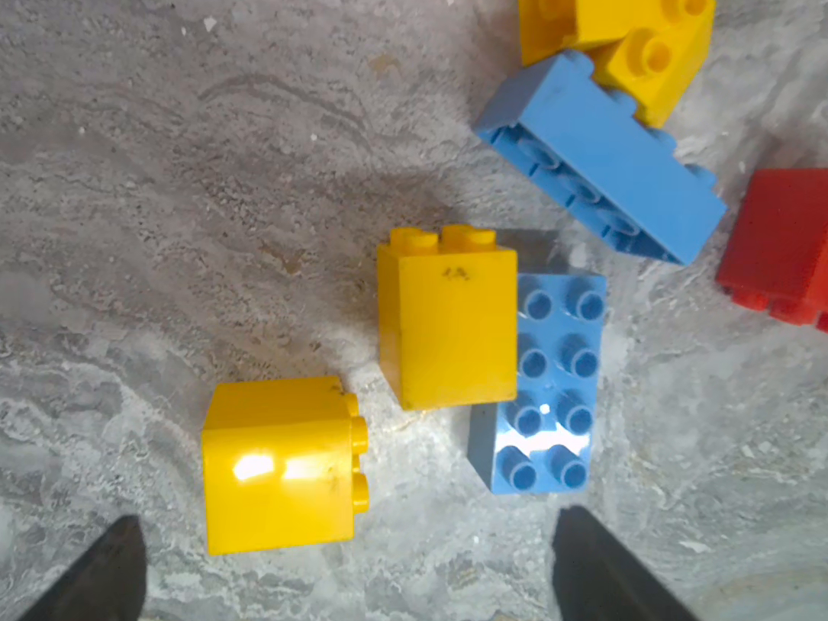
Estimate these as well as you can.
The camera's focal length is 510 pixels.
If the blue lego located at x=529, y=435 slid straight away from the gripper, which way would it move across this image, right or left?
right
Swiping the blue lego located at x=529, y=435 away from the gripper: left or right, from the camera's view?
right
